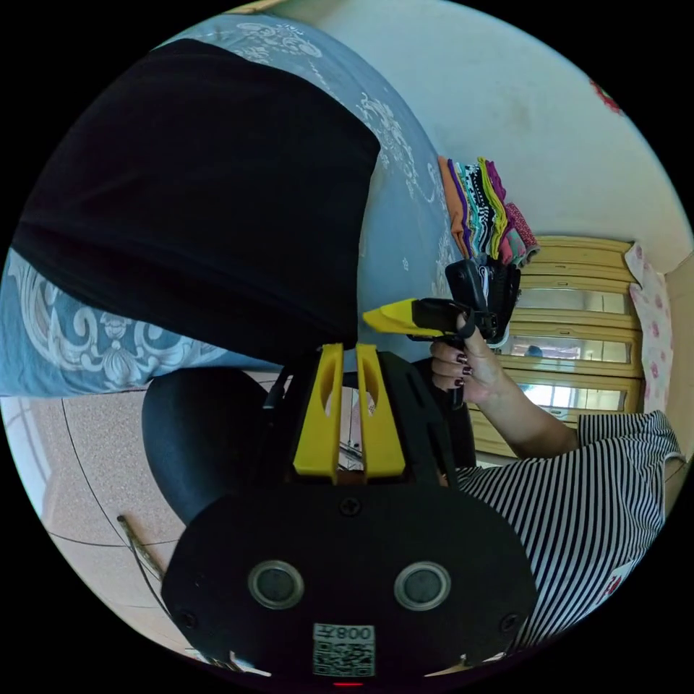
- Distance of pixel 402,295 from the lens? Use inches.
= 15.3
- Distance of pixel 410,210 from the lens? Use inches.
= 16.2
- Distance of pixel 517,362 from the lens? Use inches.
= 53.3
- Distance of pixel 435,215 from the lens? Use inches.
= 22.6
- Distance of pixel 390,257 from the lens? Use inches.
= 13.8
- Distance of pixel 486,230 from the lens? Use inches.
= 26.9
